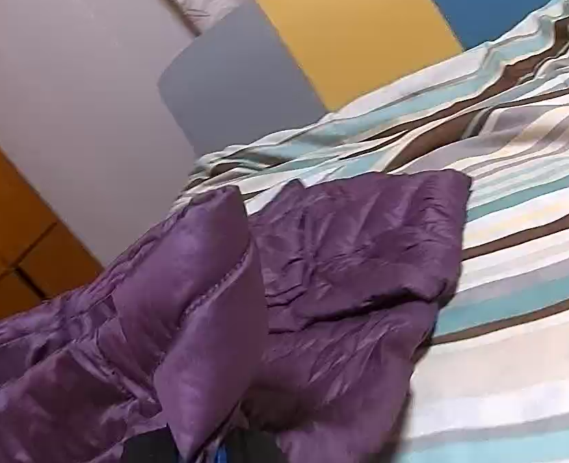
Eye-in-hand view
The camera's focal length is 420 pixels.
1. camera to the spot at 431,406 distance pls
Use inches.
Its depth is about 9.1 inches.
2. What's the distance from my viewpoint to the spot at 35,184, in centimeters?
Looks like 173.4 centimeters.
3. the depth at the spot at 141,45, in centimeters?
About 133.8 centimeters.
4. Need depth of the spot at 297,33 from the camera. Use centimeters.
Roughly 98.9 centimeters from the viewpoint.
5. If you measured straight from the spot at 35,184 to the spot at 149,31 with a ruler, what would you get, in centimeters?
Best guess: 95.8 centimeters.
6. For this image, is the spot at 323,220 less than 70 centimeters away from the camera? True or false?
true
